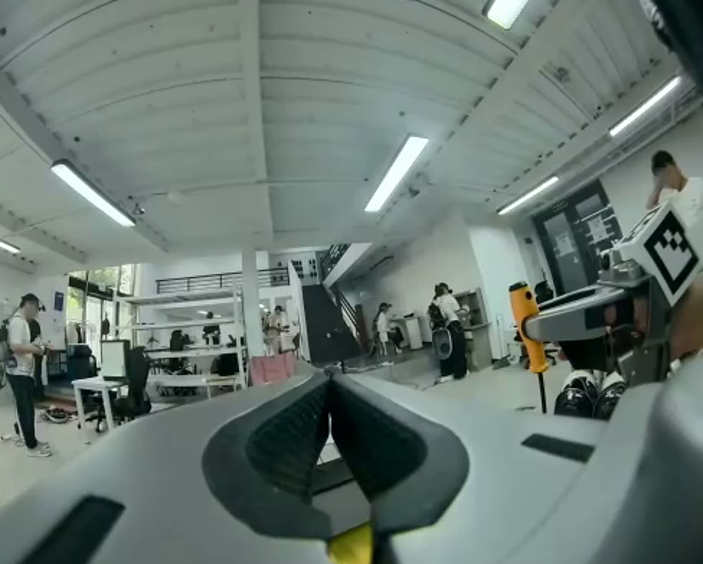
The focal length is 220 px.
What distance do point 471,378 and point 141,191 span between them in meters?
5.137

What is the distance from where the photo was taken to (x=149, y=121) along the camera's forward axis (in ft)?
3.487

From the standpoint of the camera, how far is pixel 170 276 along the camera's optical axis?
635.3cm

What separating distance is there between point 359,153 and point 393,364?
3.416m

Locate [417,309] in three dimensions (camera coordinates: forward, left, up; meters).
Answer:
(4.967, -1.507, -0.636)

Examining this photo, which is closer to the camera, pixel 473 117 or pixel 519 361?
pixel 473 117

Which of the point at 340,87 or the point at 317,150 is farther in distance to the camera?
the point at 317,150

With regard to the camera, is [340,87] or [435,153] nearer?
[340,87]

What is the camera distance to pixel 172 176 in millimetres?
1737

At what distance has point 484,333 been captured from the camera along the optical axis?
11.365 ft

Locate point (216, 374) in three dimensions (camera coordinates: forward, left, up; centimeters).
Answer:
(302.7, 213.8, -154.1)

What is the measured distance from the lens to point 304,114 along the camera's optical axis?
4.981ft

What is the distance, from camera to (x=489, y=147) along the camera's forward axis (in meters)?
2.272

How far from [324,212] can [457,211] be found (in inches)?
96.68

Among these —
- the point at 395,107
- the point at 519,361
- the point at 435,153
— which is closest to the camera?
the point at 395,107

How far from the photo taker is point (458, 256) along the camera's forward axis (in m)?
3.899

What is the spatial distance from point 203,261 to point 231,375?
18.806 ft

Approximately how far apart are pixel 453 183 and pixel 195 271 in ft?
26.675

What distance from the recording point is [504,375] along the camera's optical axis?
9.062ft

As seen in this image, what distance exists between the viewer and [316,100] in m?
1.401

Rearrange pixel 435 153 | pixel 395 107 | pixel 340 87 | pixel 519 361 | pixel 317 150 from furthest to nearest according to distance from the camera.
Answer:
pixel 519 361
pixel 435 153
pixel 317 150
pixel 395 107
pixel 340 87

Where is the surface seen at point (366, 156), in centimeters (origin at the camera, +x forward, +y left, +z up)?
(219.6, -19.0, 138.5)

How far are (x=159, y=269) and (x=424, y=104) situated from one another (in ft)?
29.938
